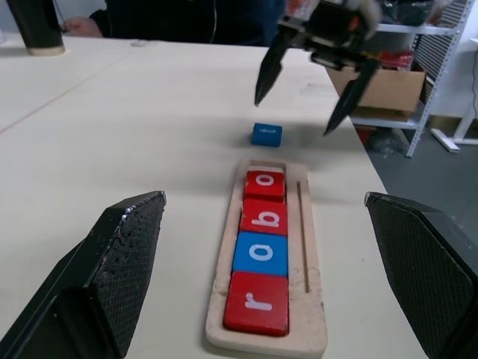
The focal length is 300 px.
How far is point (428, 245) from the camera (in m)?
0.07
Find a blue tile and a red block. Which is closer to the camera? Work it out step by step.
Blue tile: pixel (261, 253), depth ≈ 17.7 cm
Red block: pixel (258, 297), depth ≈ 15.3 cm
Compare the depths: 15.3 < 17.7
Closer to the camera: red block
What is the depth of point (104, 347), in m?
0.06
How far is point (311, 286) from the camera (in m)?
0.17
